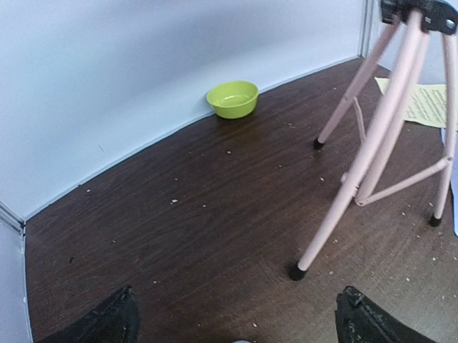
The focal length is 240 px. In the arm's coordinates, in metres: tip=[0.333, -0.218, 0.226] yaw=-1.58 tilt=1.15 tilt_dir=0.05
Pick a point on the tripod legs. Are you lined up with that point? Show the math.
Tripod legs: pixel (358, 179)
Going straight down, the gripper lands at: (259, 336)
Offset right in the picture ≈ 0.099 m
Offset up in the picture ≈ 0.107 m
Picture right, in the arm's axes = (cos(yaw), sin(yaw)) = (cos(-1.58), sin(-1.58)) = (-0.009, -1.000)
Picture up, in the arm's axes = (-sin(yaw), cos(yaw)) = (1.000, -0.009)
Move = offset right × picture right + offset up × picture up = 0.099 × (-0.009, -1.000) + 0.107 × (1.000, -0.009) = (0.106, -0.100) m
Target = tip + move = (0.333, -0.218) + (0.106, -0.100) = (0.439, -0.318) m
Length of the move = √(0.106² + (-0.100)²) = 0.146 m
Lined up (within 0.02 m)? 0.146 ≥ 0.02, so no
